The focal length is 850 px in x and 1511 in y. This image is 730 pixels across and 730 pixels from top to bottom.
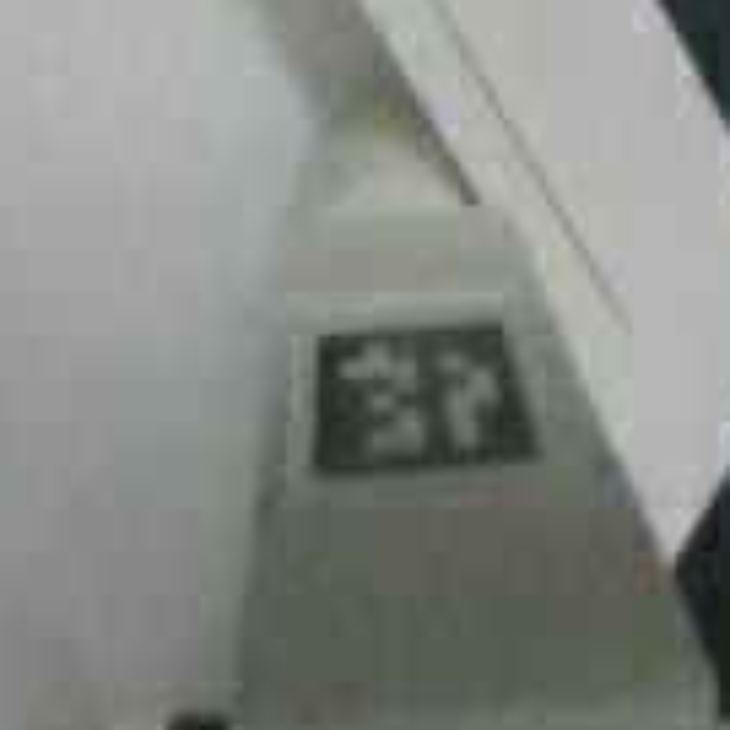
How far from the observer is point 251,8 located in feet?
0.461

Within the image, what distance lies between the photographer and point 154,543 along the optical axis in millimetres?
159

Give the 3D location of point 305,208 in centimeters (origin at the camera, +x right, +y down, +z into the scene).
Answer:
(-0.9, -1.4, 13.4)

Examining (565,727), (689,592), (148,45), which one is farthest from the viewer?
(689,592)

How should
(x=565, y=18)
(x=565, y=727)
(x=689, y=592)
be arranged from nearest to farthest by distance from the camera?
1. (x=565, y=727)
2. (x=565, y=18)
3. (x=689, y=592)

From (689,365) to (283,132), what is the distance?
6.9 centimetres

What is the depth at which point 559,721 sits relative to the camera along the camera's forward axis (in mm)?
61

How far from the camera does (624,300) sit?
12.6cm

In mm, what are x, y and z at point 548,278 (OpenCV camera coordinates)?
(27, -7, 125)

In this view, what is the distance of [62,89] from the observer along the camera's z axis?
14.2 centimetres

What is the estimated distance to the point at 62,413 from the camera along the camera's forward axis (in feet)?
0.504

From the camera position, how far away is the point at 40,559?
0.522 feet

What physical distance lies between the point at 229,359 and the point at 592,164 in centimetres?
6.6

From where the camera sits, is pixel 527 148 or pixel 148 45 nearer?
pixel 527 148

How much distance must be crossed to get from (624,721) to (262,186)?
0.321 feet

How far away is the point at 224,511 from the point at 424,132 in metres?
0.056

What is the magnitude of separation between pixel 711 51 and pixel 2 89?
120 millimetres

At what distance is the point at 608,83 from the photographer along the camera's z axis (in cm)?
11.9

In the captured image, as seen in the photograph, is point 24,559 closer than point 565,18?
No

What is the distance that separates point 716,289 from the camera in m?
0.126

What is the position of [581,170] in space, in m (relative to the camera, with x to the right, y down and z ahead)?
(0.031, -0.016, 0.122)
